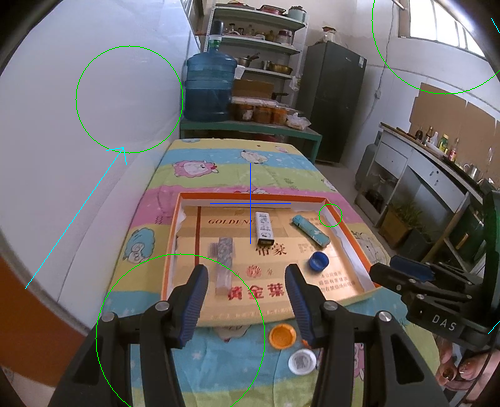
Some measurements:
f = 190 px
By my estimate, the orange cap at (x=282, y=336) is 0.190 m from the camera.
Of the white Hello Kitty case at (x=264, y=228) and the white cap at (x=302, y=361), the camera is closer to the white cap.
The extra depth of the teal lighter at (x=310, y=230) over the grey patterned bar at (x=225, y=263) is 0.087 m.
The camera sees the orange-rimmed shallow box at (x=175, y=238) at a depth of 0.274 m.
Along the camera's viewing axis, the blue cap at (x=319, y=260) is 0.281 m out.
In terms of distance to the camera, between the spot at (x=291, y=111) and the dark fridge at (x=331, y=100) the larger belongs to the dark fridge at (x=331, y=100).
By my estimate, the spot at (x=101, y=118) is 0.176 m from the camera.
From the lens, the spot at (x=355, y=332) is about 0.061 m away.
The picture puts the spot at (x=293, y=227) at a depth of 0.343 m.
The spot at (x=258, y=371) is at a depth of 0.158 m.
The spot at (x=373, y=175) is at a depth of 1.323 m.
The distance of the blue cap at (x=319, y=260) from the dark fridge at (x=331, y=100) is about 2.066 m.
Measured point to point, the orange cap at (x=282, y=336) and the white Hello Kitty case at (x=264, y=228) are 0.170 m apart.
